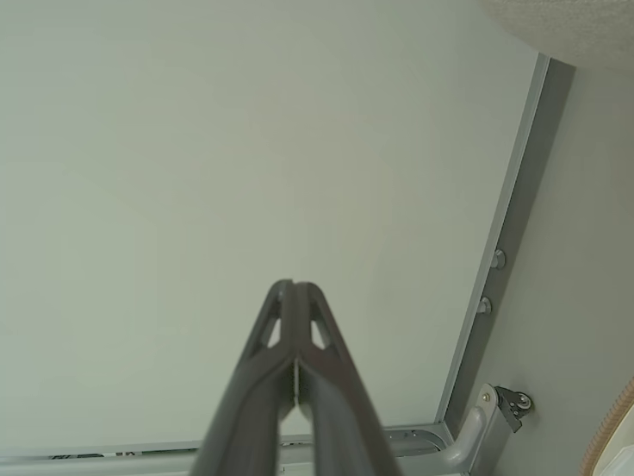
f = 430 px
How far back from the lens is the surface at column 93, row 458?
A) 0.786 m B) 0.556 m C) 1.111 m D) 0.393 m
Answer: A
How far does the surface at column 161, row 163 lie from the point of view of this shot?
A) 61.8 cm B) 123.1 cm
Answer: A
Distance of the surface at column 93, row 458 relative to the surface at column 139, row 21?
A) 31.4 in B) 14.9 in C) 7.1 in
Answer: A
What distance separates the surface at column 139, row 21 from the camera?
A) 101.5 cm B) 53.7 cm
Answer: B
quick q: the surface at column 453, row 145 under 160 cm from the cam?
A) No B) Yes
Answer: B
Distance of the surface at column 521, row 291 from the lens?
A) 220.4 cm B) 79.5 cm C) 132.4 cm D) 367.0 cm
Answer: B
